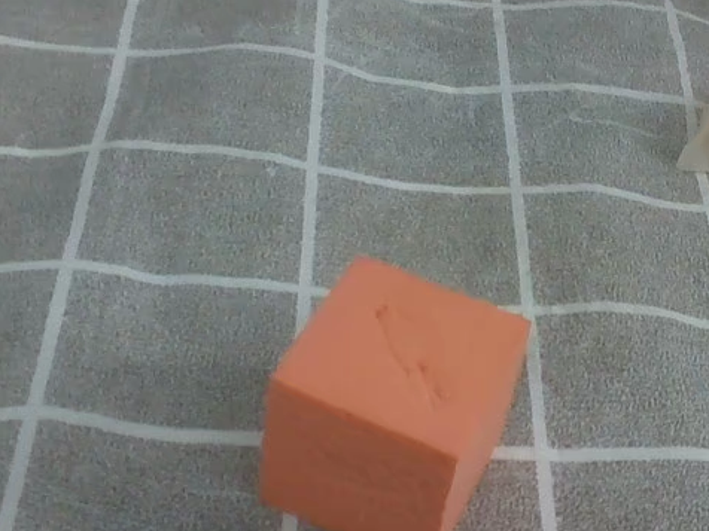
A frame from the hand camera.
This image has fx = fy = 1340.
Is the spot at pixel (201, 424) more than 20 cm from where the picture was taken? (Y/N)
Y
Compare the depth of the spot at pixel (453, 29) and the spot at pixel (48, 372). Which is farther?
That would be the spot at pixel (453, 29).
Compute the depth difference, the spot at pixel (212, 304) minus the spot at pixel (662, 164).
Just about -5.1 cm.
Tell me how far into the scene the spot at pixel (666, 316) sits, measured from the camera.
28.8 cm.
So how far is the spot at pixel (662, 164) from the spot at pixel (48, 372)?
Close to 15.6 cm.
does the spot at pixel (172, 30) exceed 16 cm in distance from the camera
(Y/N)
Y
